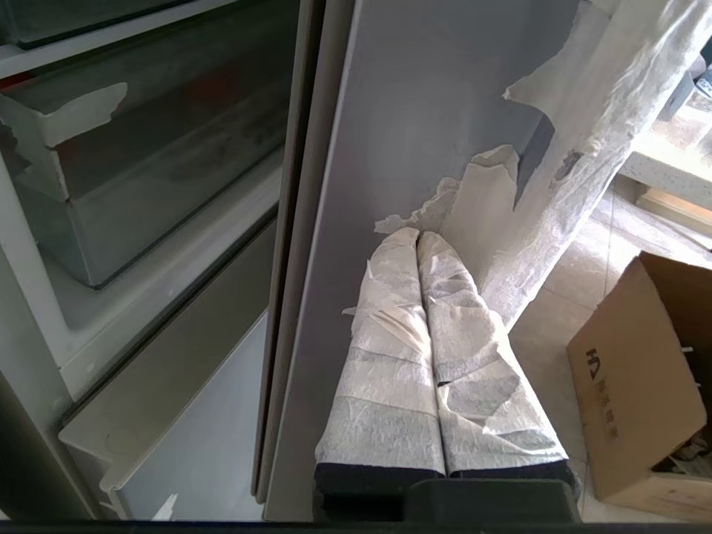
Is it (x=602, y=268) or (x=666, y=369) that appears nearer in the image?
(x=666, y=369)

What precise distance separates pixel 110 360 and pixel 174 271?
0.09m

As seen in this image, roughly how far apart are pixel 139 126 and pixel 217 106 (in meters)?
0.09

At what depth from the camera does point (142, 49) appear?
0.33 metres

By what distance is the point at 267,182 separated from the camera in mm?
495

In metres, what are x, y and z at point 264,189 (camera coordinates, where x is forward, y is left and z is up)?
(0.490, 0.092, 0.078)

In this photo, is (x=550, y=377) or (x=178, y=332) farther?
(x=550, y=377)

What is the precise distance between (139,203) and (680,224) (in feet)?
8.00

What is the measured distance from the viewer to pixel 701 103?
2.678ft

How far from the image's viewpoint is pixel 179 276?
39.2 cm

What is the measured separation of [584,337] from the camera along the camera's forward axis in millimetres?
1399

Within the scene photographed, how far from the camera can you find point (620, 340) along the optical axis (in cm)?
123.1

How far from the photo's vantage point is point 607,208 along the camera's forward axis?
210.5 cm

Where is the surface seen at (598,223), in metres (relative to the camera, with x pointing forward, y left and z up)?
(2.003, -1.033, 0.184)

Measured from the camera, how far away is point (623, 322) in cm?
123.1

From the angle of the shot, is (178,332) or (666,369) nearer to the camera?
(178,332)

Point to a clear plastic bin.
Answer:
(122, 186)

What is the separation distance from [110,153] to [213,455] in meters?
0.32

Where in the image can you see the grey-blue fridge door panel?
(418, 104)
